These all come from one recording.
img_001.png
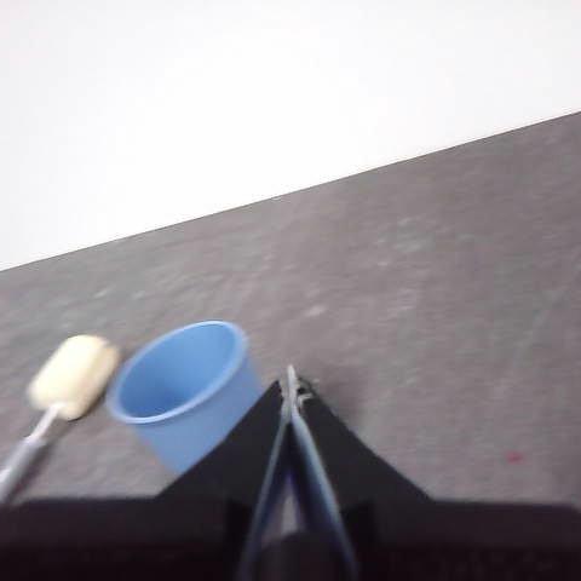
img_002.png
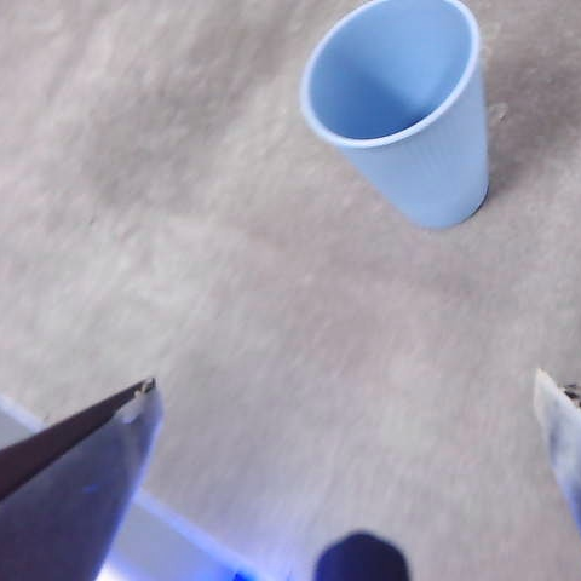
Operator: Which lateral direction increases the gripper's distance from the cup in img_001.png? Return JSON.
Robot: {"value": "right"}
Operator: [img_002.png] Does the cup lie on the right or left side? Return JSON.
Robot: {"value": "right"}
